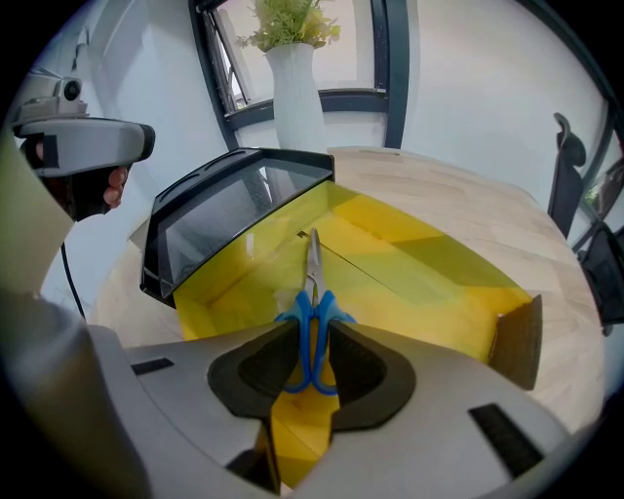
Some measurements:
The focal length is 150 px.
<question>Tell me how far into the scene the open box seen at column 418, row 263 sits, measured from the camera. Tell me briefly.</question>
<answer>The camera is 13.5 cm from the open box seen at column 418, row 263.</answer>
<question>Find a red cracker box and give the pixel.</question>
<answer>No red cracker box in view, so I can't say.</answer>
